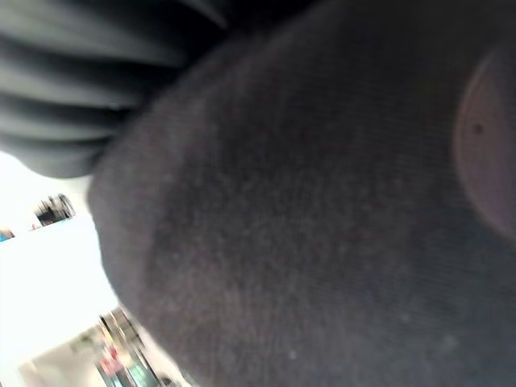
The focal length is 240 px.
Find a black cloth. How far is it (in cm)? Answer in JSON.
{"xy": [307, 245], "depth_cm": 5.1}
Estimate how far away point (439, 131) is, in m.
0.04
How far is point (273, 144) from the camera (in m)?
0.05
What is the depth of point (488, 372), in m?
0.04
